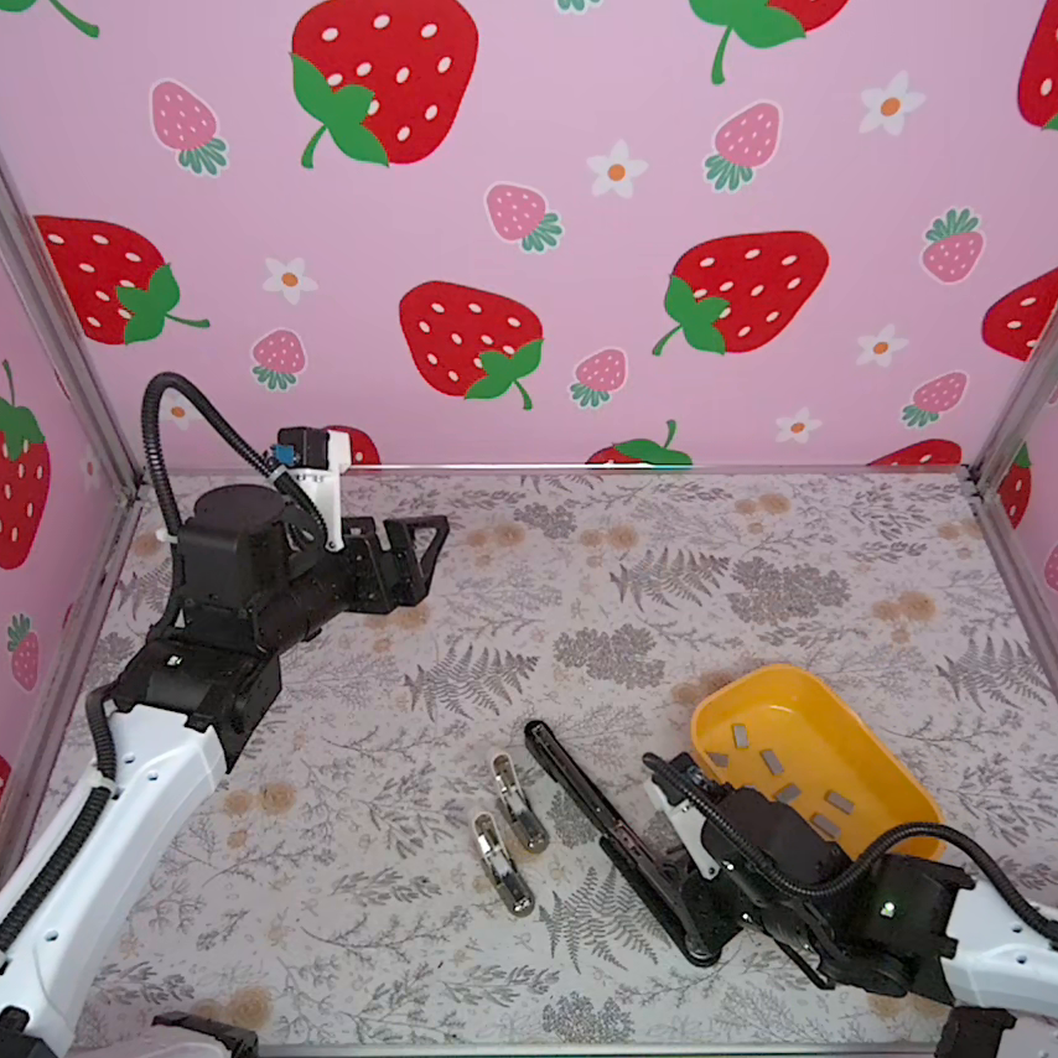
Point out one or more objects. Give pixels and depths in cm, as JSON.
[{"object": "black stapler", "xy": [622, 845], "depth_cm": 88.2}]
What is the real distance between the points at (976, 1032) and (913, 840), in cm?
17.9
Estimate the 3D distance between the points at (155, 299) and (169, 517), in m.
0.614
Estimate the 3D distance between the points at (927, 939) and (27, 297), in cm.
105.9
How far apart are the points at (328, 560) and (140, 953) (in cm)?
45.9
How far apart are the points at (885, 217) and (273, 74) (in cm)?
66.8
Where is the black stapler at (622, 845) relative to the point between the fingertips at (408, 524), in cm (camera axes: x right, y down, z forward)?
19.6, 30.9, 11.3
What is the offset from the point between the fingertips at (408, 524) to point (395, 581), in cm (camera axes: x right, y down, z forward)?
0.0, 4.6, -8.0
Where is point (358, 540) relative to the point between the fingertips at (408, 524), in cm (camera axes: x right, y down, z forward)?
-2.4, 1.6, -10.8
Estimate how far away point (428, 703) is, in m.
1.017
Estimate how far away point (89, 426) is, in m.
1.179
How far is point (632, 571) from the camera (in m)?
1.134
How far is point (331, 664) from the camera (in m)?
1.046
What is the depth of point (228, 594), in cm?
56.9
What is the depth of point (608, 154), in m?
0.944
